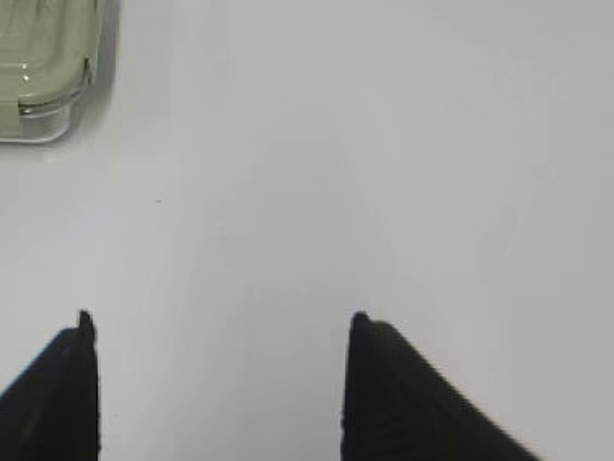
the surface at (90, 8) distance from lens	38.6 centimetres
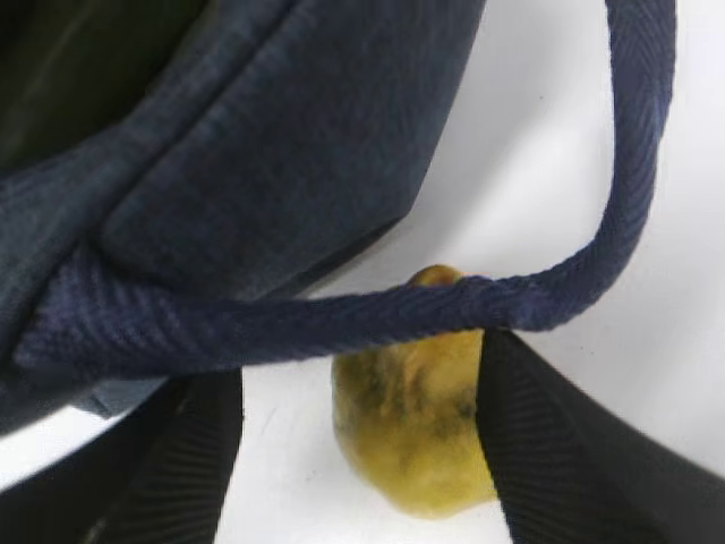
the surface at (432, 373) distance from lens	16.0 centimetres
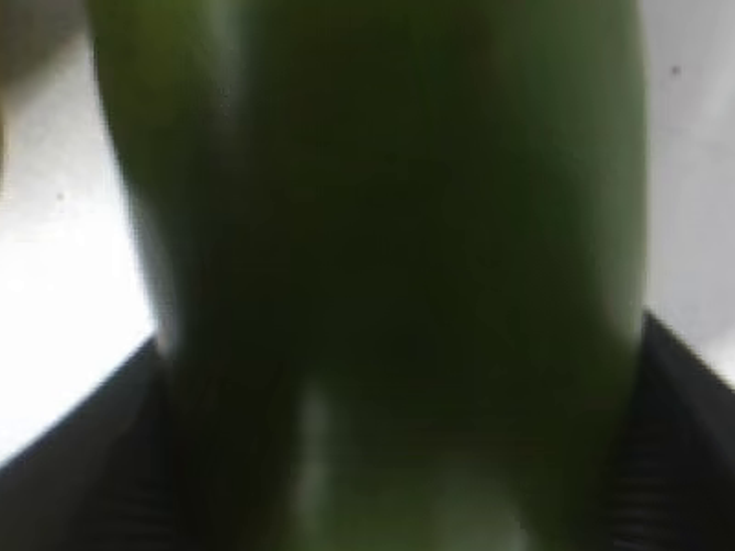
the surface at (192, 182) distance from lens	7.6 centimetres
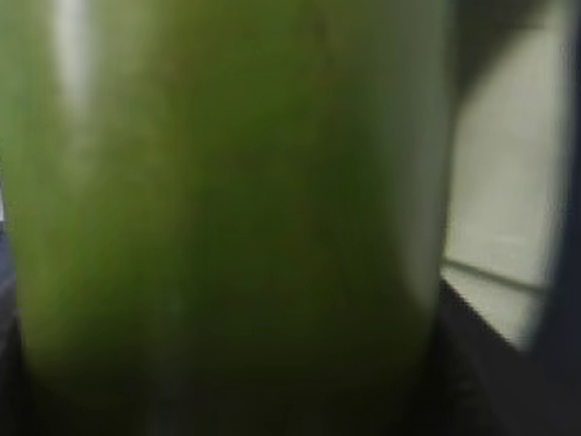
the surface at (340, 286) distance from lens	8.3 centimetres
